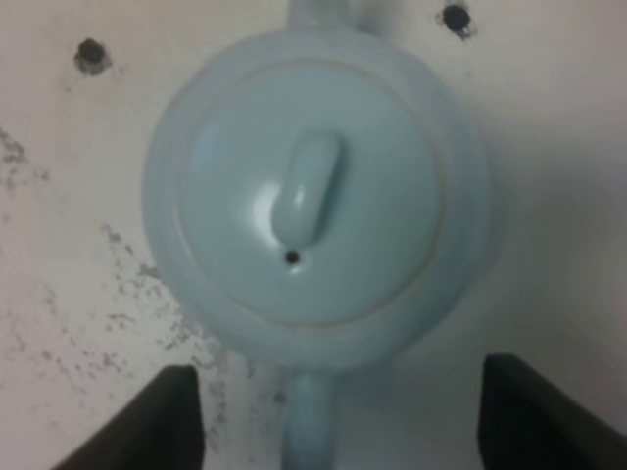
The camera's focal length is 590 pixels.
Operator: I want to know how far the spot at pixel (619, 25) is from the camera.
Robot: 17 cm
Operator: Give me the depth of the teapot seen at (312, 191). Answer NOT_FOUND if you can't see it.
Robot: 9 cm
